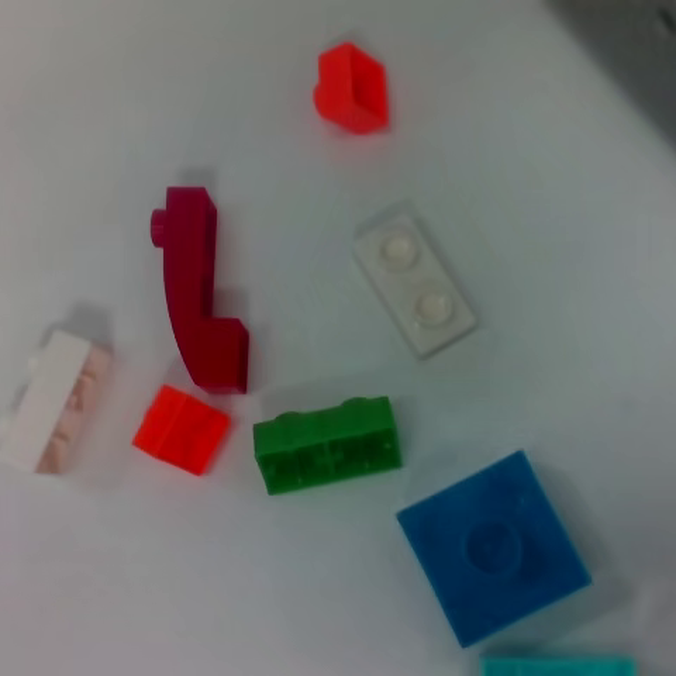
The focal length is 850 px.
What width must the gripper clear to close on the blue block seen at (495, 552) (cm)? 3.1 cm
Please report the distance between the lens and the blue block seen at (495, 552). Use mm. 185 mm
